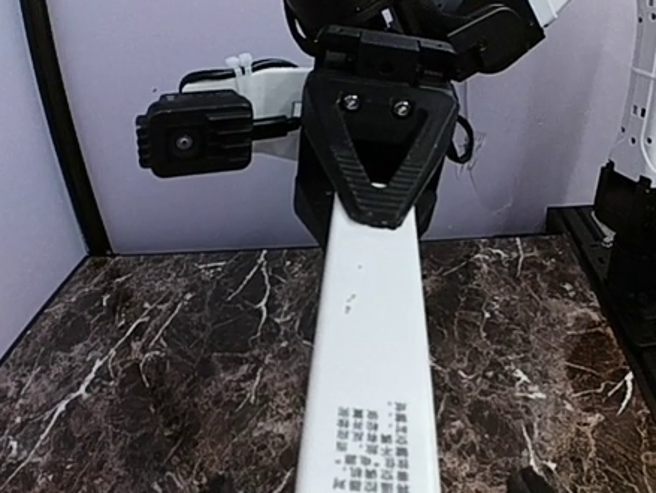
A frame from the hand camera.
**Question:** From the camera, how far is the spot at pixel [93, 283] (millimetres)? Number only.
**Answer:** 685

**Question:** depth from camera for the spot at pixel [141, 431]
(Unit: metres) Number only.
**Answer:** 0.443

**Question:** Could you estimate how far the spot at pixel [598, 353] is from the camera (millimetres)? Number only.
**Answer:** 447

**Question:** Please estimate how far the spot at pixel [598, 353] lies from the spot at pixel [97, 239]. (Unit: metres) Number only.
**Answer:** 0.751

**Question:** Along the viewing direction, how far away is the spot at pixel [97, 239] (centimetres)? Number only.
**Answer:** 80.6

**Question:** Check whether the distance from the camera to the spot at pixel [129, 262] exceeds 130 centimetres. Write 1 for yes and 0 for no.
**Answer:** 0

